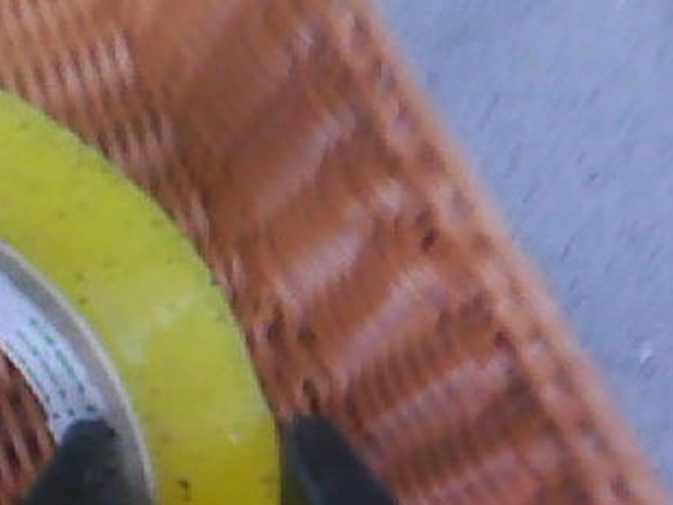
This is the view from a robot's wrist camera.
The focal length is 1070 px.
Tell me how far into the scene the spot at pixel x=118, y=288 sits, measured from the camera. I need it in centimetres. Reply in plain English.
The z-distance from the camera to the spot at pixel x=118, y=288 is 11.1 centimetres.
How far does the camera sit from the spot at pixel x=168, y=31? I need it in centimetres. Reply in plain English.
The spot at pixel x=168, y=31 appears at a camera distance of 26.7 centimetres.
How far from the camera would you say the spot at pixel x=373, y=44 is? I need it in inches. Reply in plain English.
The spot at pixel x=373, y=44 is at a depth of 9.4 inches.
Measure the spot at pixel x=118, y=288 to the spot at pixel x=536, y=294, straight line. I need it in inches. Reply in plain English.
A string stretched from the spot at pixel x=118, y=288 to the spot at pixel x=536, y=294 would measure 5.3 inches.
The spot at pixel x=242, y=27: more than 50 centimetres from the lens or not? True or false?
false
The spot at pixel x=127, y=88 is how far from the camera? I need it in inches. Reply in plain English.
The spot at pixel x=127, y=88 sits 10.9 inches from the camera.
